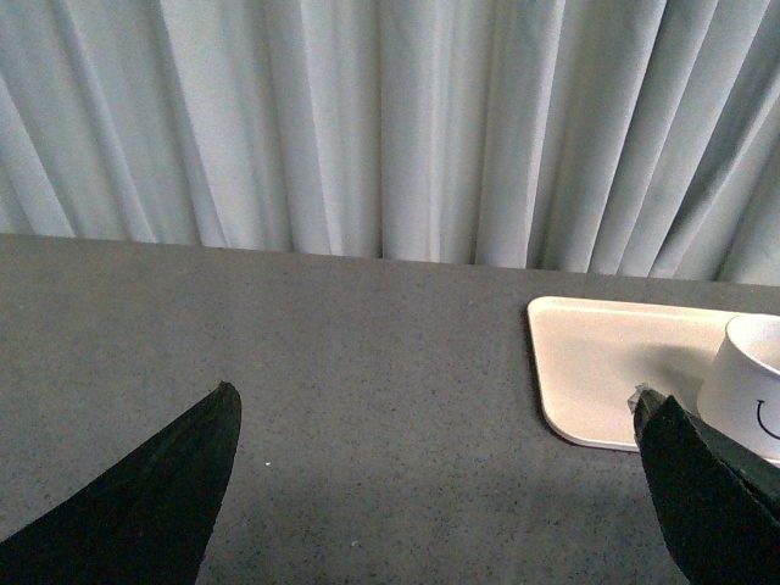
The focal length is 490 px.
Aiming the tool tip at the mug without moving forward requires 26.8 centimetres right and 19.1 centimetres down.
